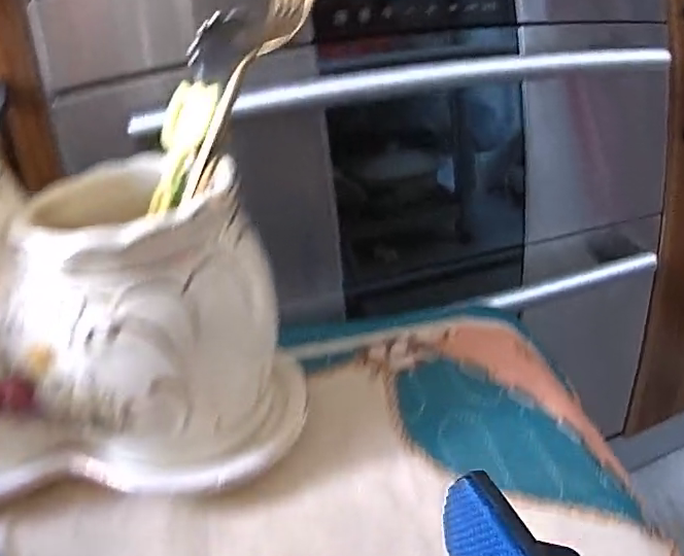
[request] Which of these two is further from the camera: the spot at pixel 528,104, the spot at pixel 23,515? Use a full sentence.
[reply] From the camera's viewpoint, the farther of the spot at pixel 528,104 and the spot at pixel 23,515 is the spot at pixel 528,104.
[request] How much depth separates the spot at pixel 72,64 from the spot at pixel 594,326 (inches)? Use a full sentence.
[reply] Relative to the spot at pixel 72,64, the spot at pixel 594,326 is further back by 10.9 inches.
[request] Need the farther of the spot at pixel 419,235 and the spot at pixel 356,426 from the camera. Use a full sentence.
[reply] Given the spot at pixel 419,235 and the spot at pixel 356,426, the farther one from the lens is the spot at pixel 419,235.
[request] Where along the depth axis is the spot at pixel 326,271, counting from the camera (inches)? Use a full sentence.
[reply] The spot at pixel 326,271 has a depth from the camera of 21.6 inches.
[request] Estimate how far the spot at pixel 326,271 lies from the spot at pixel 594,326 in the physical scene. Measure in inches. Use a full sentence.
[reply] The spot at pixel 594,326 and the spot at pixel 326,271 sit about 13.3 inches from each other.
[request] For the log: distance between the spot at pixel 23,515 and the spot at pixel 419,235 (inches)? Use a full sentence.
[reply] The Euclidean distance from the spot at pixel 23,515 to the spot at pixel 419,235 measures 16.6 inches.
